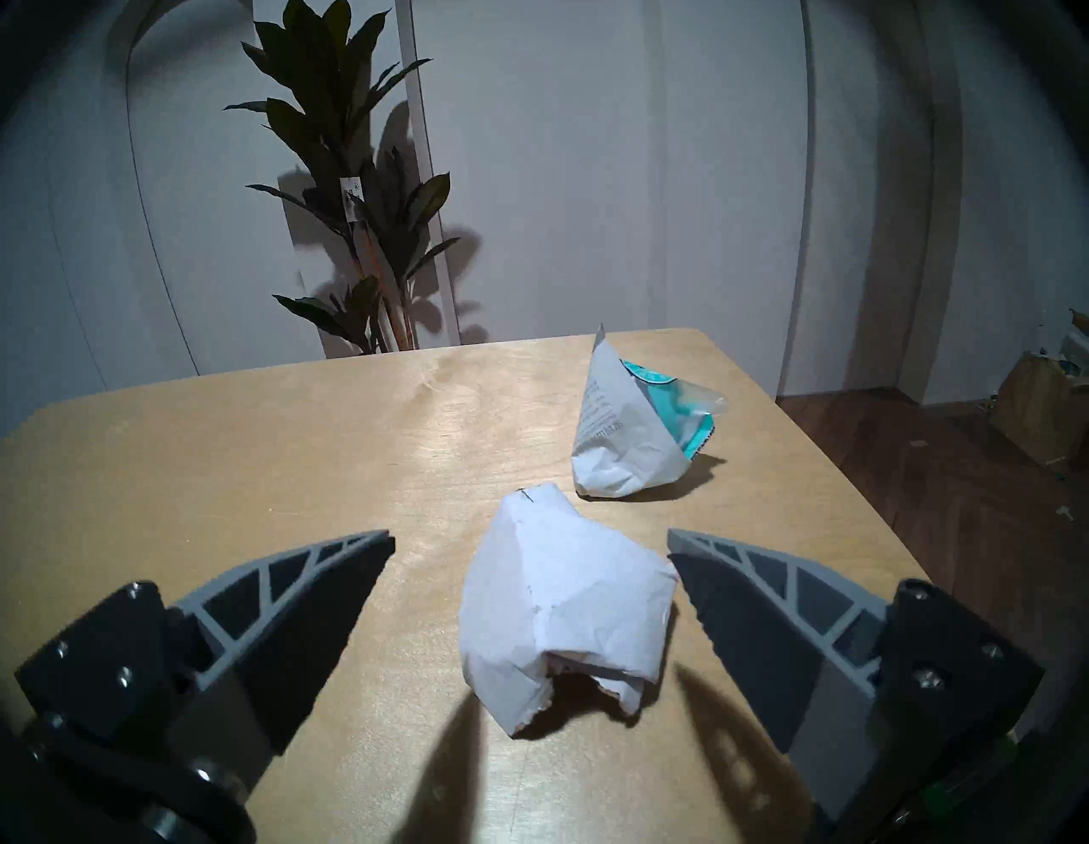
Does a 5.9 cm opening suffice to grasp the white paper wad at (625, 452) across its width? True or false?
False
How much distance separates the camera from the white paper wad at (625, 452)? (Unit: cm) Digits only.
25.1
